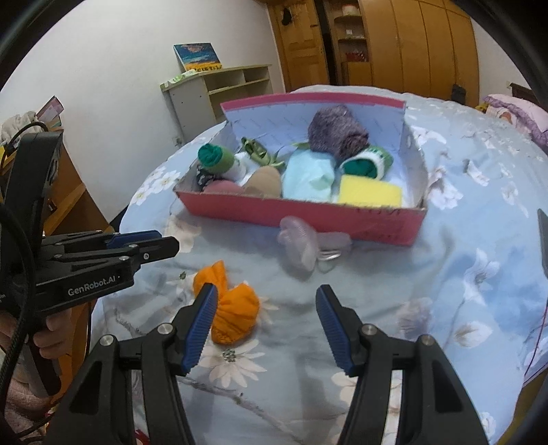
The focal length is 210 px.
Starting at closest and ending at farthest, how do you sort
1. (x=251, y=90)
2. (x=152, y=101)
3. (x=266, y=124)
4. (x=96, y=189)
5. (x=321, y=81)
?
1. (x=266, y=124)
2. (x=96, y=189)
3. (x=152, y=101)
4. (x=251, y=90)
5. (x=321, y=81)

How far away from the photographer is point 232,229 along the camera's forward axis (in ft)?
0.781

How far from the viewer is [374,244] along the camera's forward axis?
18.1 cm

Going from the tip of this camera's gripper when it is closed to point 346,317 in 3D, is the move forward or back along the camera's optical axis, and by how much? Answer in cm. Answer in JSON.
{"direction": "back", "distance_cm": 4.7}

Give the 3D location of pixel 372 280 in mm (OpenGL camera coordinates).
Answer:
(93, -41, -161)

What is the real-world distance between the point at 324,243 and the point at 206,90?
4.721 feet

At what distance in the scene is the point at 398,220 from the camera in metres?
0.149

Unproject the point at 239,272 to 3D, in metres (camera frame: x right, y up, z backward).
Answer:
(-0.024, -0.038, -0.201)

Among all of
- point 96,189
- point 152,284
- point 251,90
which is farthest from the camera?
point 251,90

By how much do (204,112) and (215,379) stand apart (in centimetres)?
155.6

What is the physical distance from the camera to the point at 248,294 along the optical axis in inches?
5.98

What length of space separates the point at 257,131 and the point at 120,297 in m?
0.318

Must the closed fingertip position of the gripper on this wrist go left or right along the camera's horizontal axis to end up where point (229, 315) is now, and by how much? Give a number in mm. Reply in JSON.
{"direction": "left", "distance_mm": 28}

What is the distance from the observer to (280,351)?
0.147 m

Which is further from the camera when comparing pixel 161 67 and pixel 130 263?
pixel 161 67

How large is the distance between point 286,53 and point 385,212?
3681 mm

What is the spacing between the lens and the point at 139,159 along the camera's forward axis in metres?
1.231

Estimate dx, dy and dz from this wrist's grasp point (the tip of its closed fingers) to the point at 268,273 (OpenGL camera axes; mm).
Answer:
(2, -1, -63)

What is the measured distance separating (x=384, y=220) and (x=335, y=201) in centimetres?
7.2

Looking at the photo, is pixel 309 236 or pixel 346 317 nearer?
pixel 346 317

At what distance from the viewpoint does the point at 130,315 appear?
18.3cm

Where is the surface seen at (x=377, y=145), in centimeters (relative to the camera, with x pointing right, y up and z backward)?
(16.4, 12.8, -25.4)

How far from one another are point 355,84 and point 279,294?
321.8cm

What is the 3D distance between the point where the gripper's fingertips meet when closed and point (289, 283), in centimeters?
5.6

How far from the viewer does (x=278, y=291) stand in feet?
0.584

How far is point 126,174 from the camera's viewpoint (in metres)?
1.179

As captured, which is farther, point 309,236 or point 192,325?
point 309,236
